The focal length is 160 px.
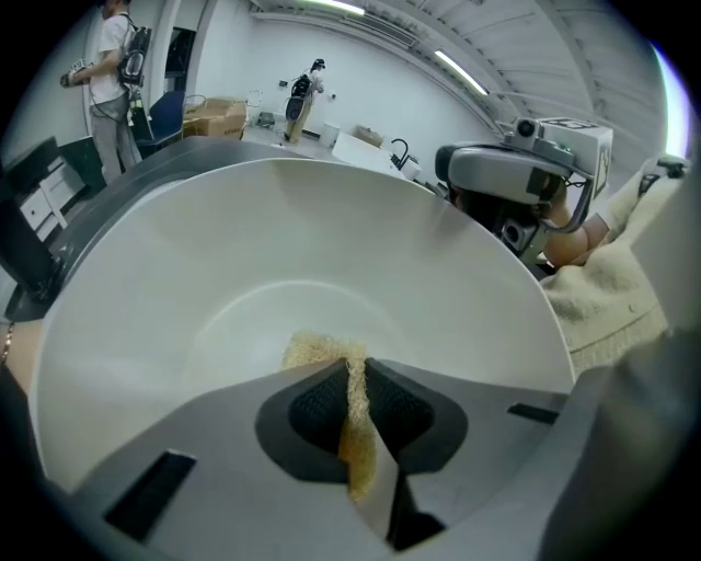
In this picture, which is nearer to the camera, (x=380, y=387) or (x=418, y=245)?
(x=380, y=387)

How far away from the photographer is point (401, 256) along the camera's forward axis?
14.1 cm

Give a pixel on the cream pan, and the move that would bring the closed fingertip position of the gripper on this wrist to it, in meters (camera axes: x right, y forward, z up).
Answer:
(328, 218), offset (-0.031, 0.033, 0.107)

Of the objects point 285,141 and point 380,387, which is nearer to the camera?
point 380,387

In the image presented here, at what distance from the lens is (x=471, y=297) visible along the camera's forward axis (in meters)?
0.11

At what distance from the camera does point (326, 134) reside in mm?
2593

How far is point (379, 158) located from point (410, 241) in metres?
1.90

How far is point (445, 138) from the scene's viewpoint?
113.29 inches

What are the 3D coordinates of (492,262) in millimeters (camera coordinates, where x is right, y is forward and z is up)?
(99, 98, 12)

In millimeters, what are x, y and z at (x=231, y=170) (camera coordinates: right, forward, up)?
(-96, 98, 85)

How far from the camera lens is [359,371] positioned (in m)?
0.10

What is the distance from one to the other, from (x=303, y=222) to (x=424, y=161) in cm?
465.0

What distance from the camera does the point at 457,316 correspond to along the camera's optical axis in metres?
0.13

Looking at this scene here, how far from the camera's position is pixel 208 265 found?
113mm

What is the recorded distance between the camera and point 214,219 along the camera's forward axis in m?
0.11

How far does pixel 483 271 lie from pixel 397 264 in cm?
7.1

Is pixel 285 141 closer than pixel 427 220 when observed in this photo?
No

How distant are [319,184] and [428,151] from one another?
4634 mm
